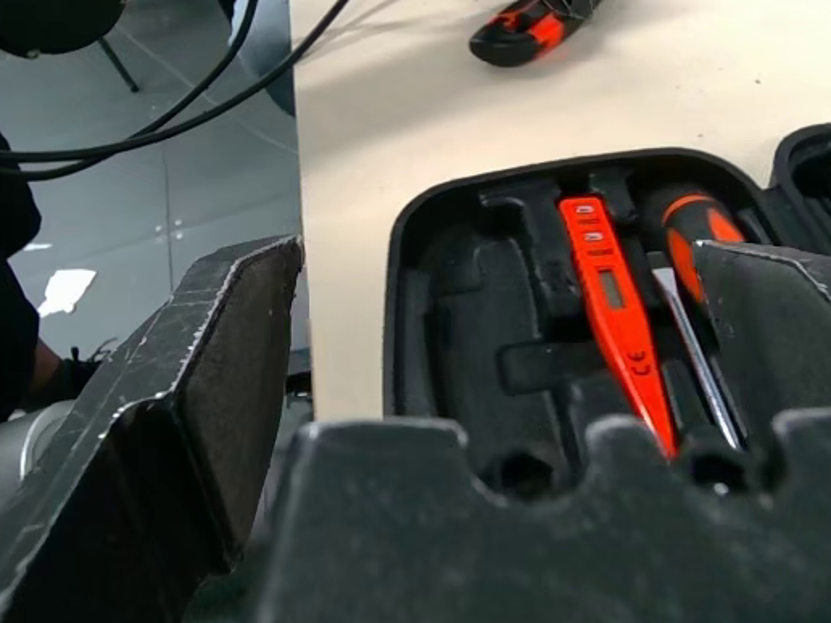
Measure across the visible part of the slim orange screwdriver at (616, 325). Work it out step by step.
True span ≈ 1.9 cm
Endpoints: (592, 332), (648, 318)
Apparent span = sqrt((648 - 592)^2 + (332 - 318)^2) = 58 px
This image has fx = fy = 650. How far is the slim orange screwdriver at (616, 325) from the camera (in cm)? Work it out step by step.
Distance from the camera = focal length * true span / apparent span = 650 * 1.9 / 58 = 21.3 cm
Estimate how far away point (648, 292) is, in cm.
22.8
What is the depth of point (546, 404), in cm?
21.2
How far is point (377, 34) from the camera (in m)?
0.38
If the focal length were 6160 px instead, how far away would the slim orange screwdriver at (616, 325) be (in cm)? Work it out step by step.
Distance from the camera = focal length * true span / apparent span = 6160 * 1.9 / 58 = 201.8 cm
